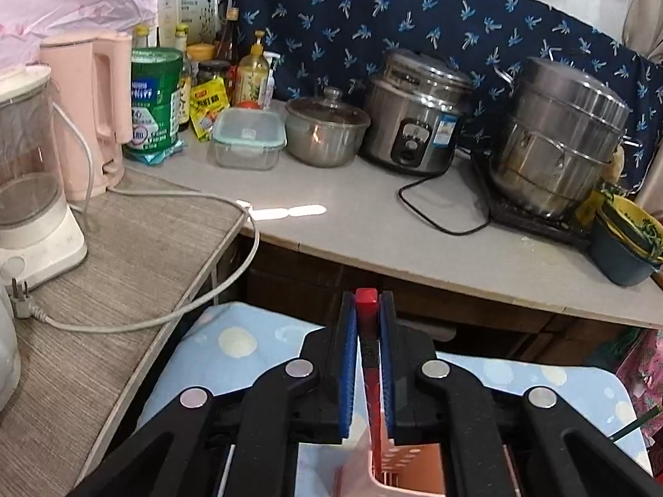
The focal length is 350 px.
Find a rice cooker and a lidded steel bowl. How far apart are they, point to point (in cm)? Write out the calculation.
Rice cooker: at (412, 116), depth ≈ 71.1 cm
Lidded steel bowl: at (324, 127), depth ≈ 66.9 cm
Gap in the image plane ≈ 18.4 cm
Depth gap = 71.1 - 66.9 = 4.2 cm
Total distance = √(gap in the image plane² + depth gap²) = √(18.4² + 4.2²) = 18.9 cm
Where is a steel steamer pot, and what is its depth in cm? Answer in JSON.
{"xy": [558, 133], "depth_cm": 61.3}
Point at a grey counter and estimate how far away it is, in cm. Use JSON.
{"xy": [366, 217], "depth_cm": 61.5}
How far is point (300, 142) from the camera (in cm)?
69.3
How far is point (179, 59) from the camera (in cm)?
51.3
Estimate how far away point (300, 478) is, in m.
0.257
